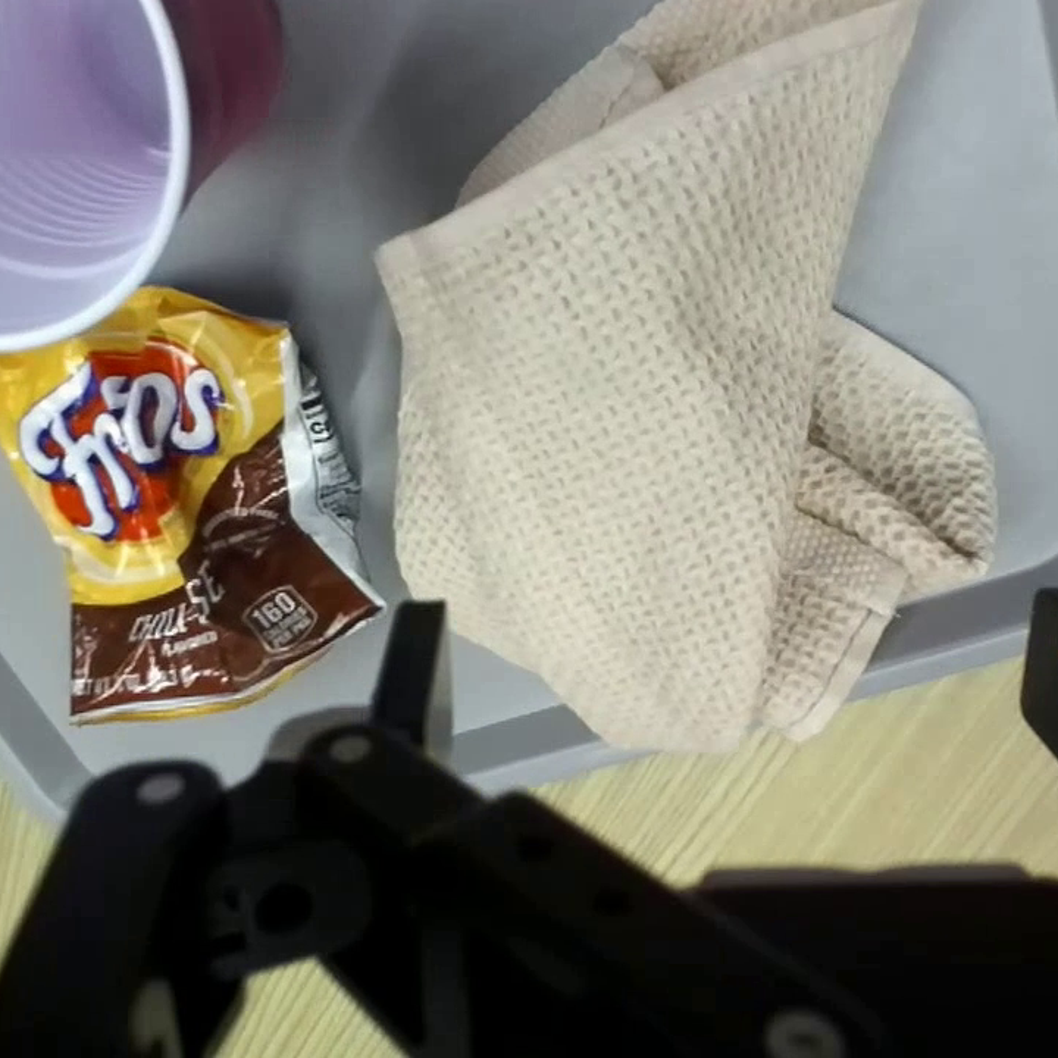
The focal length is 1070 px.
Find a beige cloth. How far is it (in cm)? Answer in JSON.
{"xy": [694, 472], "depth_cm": 24.7}
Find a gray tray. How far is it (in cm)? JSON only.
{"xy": [1020, 274], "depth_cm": 29.8}
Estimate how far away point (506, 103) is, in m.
0.288
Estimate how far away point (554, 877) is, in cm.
8.6
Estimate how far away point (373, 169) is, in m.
0.299
